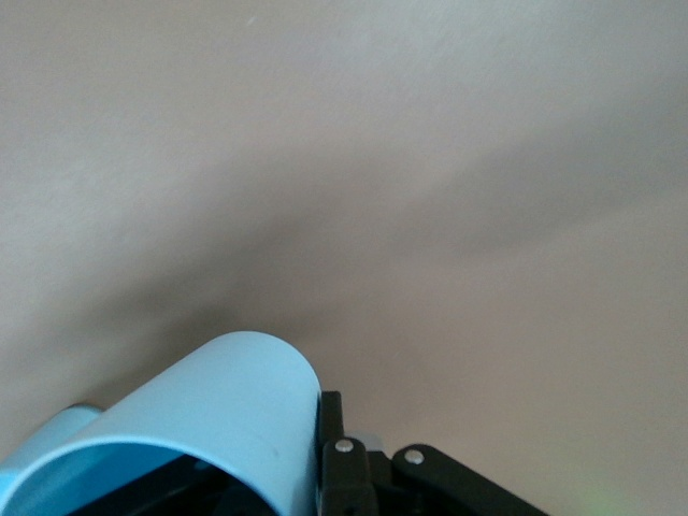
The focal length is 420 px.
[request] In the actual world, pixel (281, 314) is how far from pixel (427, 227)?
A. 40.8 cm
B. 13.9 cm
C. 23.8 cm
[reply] B
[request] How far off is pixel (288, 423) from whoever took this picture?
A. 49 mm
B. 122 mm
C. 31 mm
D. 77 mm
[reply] B
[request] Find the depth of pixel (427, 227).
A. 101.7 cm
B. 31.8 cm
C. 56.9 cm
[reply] B
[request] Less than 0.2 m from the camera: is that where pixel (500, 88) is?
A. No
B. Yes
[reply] A
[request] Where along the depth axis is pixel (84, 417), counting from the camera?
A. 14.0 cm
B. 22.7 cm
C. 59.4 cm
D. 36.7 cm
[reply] D
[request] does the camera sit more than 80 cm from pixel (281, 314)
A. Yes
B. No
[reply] B
